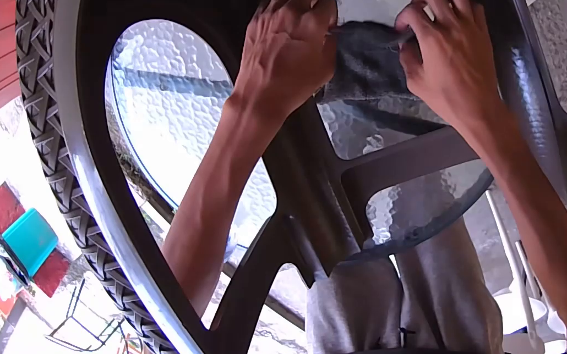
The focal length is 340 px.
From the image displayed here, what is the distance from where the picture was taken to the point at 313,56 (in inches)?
10.73

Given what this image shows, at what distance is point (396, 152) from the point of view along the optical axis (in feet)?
1.32

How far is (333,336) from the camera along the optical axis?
506 millimetres

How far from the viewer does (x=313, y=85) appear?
286 mm

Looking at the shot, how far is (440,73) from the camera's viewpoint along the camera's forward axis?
0.849ft

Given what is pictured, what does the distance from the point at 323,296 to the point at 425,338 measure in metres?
0.18

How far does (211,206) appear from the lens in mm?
289

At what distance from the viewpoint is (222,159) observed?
0.28 meters

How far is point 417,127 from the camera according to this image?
390mm

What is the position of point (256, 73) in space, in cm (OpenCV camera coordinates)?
(-2.5, -8.5, 27.6)

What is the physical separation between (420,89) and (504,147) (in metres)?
0.10

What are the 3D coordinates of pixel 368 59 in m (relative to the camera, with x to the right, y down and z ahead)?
(0.091, -0.129, 0.347)

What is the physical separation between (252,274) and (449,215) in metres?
0.32

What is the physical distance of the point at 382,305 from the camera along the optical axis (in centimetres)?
52.2

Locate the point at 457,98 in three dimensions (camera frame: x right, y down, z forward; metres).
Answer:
(0.148, -0.066, 0.256)
